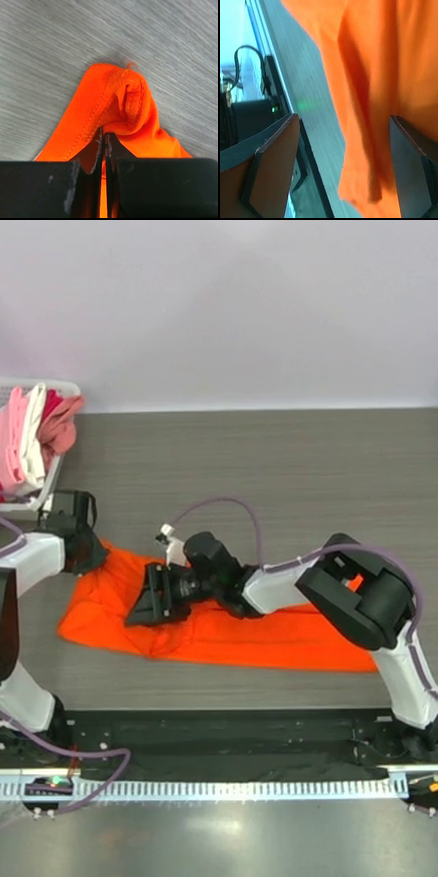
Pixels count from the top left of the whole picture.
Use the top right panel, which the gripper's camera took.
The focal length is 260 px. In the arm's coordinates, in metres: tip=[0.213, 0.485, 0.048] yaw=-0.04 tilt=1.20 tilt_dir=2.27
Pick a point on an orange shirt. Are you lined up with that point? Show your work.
Orange shirt: pixel (431, 31)
Spot straight below the gripper: (359, 118)
Error right in the picture ≈ 0.040 m
Error up in the picture ≈ 0.049 m
Picture right, in the arm's axes = (cos(yaw), sin(yaw)) = (cos(-0.04), sin(-0.04)) = (0.999, -0.040)
Picture up, in the arm's axes = (-sin(yaw), cos(yaw)) = (0.040, 0.999)
Move = error right * picture right + error up * picture up = 0.040 * (0.999, -0.040) + 0.049 * (0.040, 0.999) = (0.042, 0.047) m
Target = tip + move = (0.213, 0.485) + (0.042, 0.047) = (0.255, 0.532) m
Length of the move = sqrt(0.042^2 + 0.047^2) = 0.063 m
Lined up (within 0.02 m)? 0.063 >= 0.02, so no
